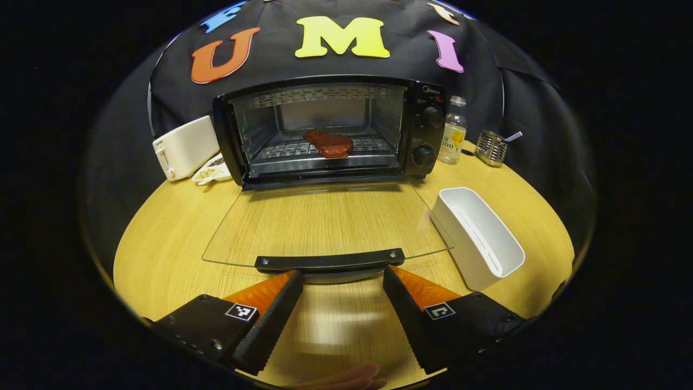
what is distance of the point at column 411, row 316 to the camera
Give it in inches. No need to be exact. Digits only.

3

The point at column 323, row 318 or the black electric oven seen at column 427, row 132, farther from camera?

black electric oven seen at column 427, row 132

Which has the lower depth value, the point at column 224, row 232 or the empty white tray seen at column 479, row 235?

empty white tray seen at column 479, row 235

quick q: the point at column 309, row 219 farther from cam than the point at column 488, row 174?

nope

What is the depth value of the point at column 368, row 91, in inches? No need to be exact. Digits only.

9

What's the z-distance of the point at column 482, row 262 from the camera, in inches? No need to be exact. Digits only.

4

